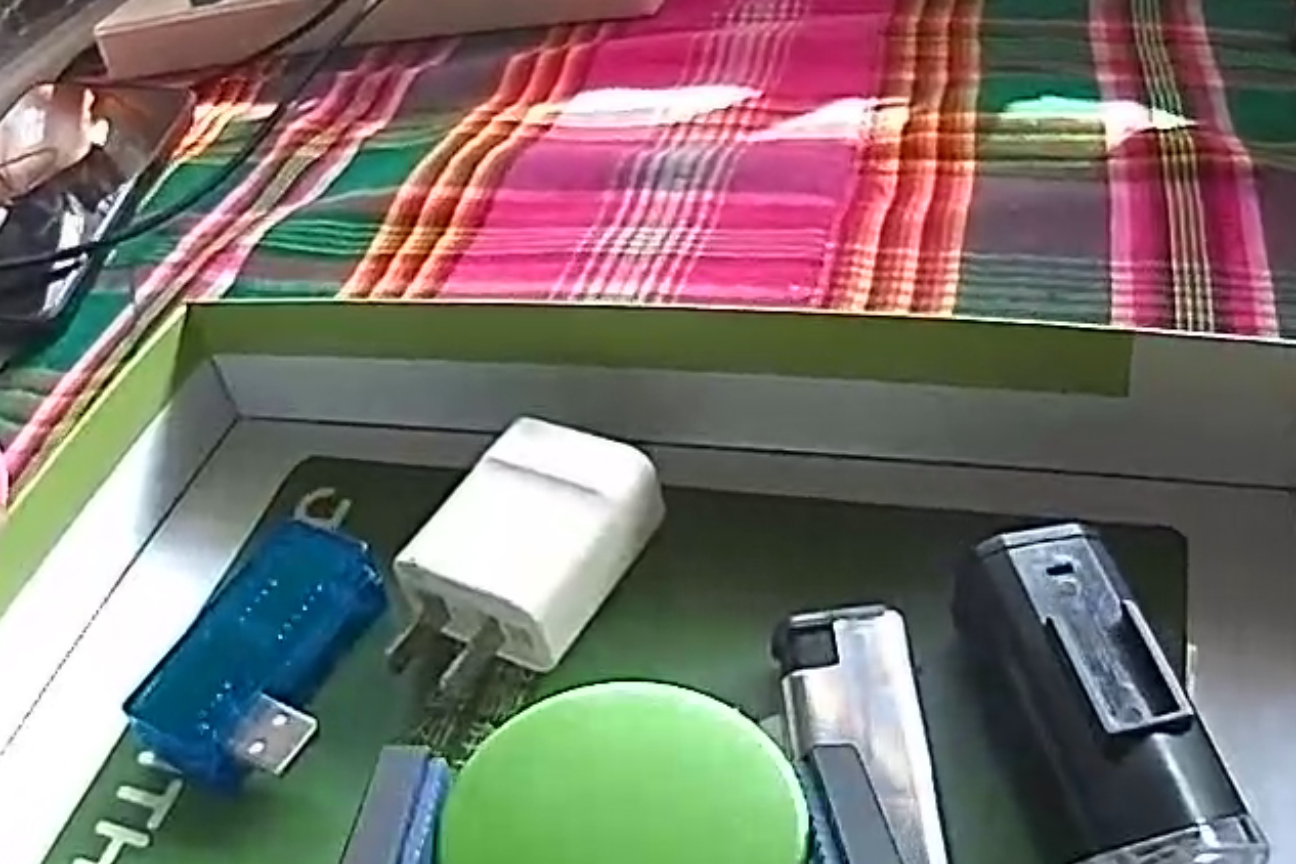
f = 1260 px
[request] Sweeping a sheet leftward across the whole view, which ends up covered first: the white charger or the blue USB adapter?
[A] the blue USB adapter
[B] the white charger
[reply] B
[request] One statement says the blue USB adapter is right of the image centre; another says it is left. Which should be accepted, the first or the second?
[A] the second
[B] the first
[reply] A
